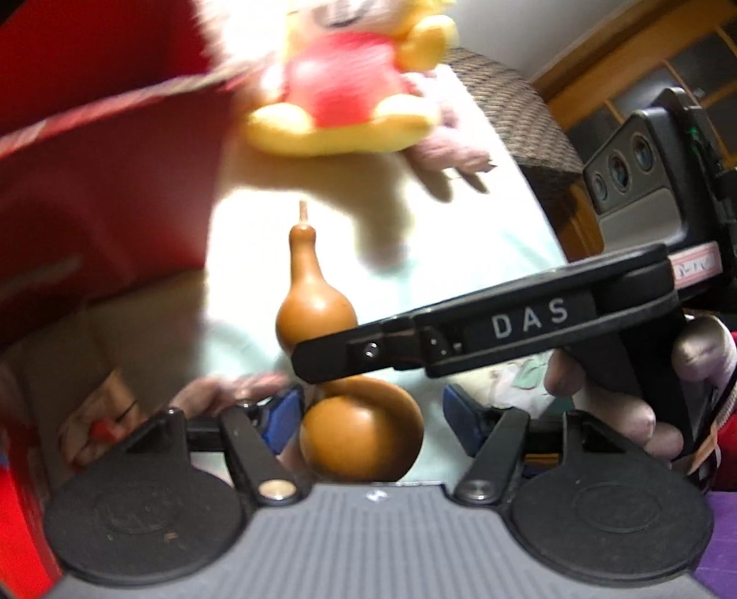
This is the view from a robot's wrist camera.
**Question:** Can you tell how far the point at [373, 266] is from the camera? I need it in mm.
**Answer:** roughly 245 mm

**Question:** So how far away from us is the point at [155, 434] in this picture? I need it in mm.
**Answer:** roughly 76 mm

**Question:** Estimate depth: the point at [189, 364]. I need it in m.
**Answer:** roughly 0.164 m

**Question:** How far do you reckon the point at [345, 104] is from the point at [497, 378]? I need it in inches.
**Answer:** roughly 9.5 in

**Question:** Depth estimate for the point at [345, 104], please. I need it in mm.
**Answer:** roughly 197 mm

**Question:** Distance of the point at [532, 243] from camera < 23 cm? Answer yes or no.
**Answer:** no

